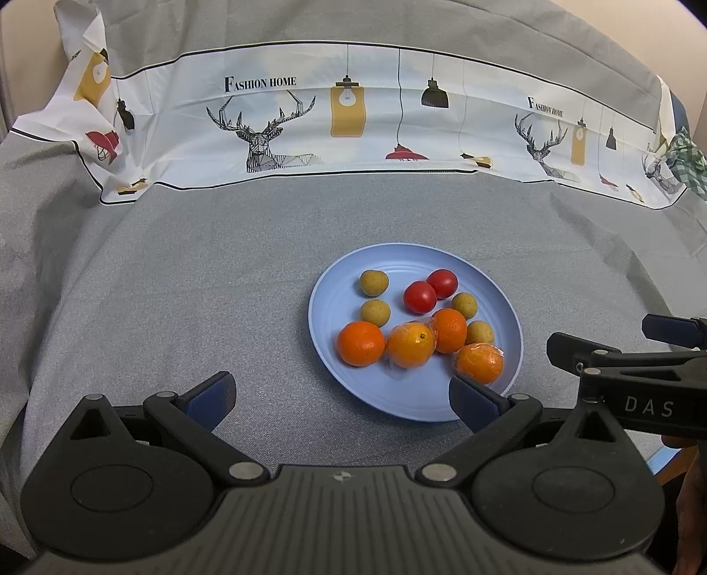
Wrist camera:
Input: What distance separates the spot at column 554, row 443 from the camera?
Output: Its depth is about 62 millimetres.
Input: Pick the nearer of the spot at column 528, row 65 and the spot at column 393, row 304.
Output: Going with the spot at column 393, row 304.
Input: Please tell me the depth of the spot at column 475, row 377 as seen from the camera.
Output: Roughly 255 millimetres from the viewpoint.
Input: The spot at column 199, row 245 is how far from the camera?
Output: Close to 363 millimetres.
Input: I need to know which of the spot at column 336, row 82 and the spot at column 314, row 394 is farther from the camera.
Output: Farther: the spot at column 336, row 82
